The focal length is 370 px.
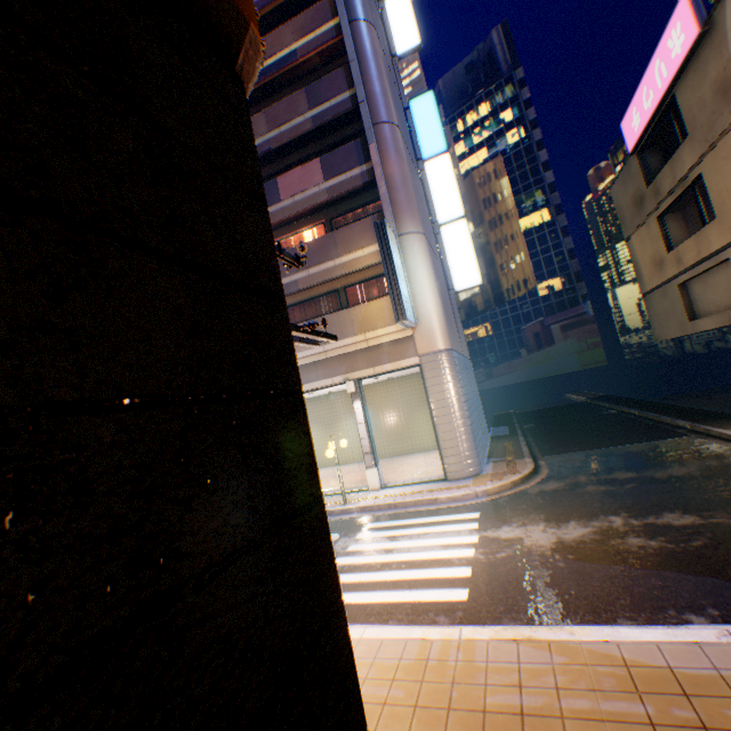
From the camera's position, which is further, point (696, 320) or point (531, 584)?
point (696, 320)

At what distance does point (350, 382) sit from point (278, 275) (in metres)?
12.2

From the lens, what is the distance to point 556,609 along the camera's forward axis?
16.8ft

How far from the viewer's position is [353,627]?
5348mm

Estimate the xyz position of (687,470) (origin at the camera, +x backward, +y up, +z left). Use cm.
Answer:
(-948, -271, -834)

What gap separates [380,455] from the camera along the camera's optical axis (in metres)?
21.3

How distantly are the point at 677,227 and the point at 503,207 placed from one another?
22399mm

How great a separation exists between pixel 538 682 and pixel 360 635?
237 centimetres

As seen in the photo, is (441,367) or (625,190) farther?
(625,190)

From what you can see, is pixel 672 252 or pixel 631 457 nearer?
pixel 631 457

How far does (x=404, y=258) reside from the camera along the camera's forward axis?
13.4 m

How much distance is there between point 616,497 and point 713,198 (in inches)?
415

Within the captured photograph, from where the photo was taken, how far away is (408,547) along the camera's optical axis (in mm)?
8320

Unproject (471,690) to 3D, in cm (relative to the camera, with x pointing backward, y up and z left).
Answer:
(-381, -339, -110)

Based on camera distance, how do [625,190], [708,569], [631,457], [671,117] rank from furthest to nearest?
[625,190] → [671,117] → [631,457] → [708,569]

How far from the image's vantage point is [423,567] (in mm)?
7230

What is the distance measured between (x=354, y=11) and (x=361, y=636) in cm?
2017

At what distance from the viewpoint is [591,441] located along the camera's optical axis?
15109mm

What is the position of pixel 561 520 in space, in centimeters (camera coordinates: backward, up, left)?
(-804, -340, -431)

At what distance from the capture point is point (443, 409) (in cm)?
1277

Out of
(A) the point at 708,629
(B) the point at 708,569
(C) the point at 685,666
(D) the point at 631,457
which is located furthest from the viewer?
(D) the point at 631,457

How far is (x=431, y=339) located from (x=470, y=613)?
29.3 ft

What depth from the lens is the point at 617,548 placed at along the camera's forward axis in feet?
20.9
